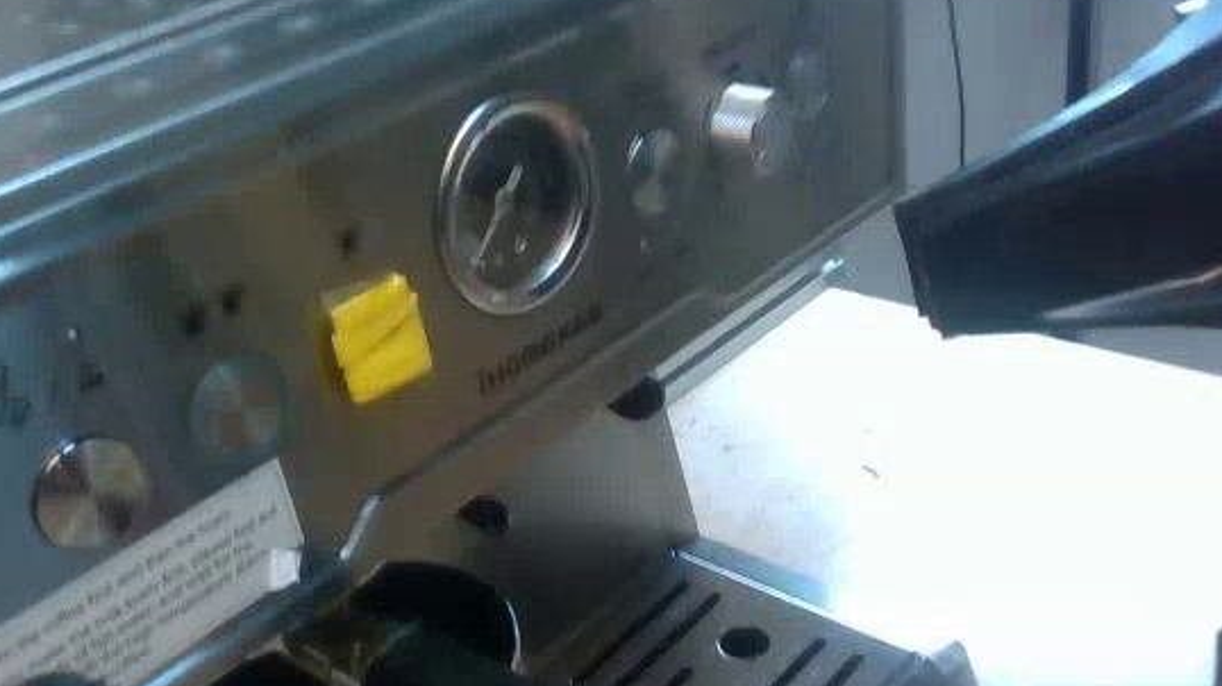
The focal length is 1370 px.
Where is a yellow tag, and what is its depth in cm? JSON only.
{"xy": [378, 332], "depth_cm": 25.4}
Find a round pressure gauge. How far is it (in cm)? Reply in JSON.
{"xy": [519, 201], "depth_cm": 27.6}
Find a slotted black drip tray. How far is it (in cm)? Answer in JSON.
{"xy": [787, 684], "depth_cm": 47.6}
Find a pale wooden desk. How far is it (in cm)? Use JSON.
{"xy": [1061, 516], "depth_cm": 62.7}
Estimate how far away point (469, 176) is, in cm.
26.2
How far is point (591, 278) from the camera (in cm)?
30.0
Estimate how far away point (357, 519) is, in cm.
26.7
